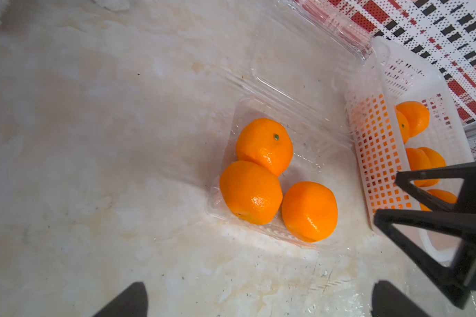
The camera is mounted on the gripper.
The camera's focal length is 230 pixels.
To center the gripper on the small round bright-orange fruit at (309, 207), go left or right? Reply in plain English. Hmm, right.
Could you estimate how far the orange at (249, 185) is from the fingertips of the gripper? Round it. Reply in plain English. Something like 15 cm.
How far to go forward till I'm level with the small round bright-orange fruit at (309, 207)? Round it. Reply in plain English. The small round bright-orange fruit at (309, 207): 17 cm.
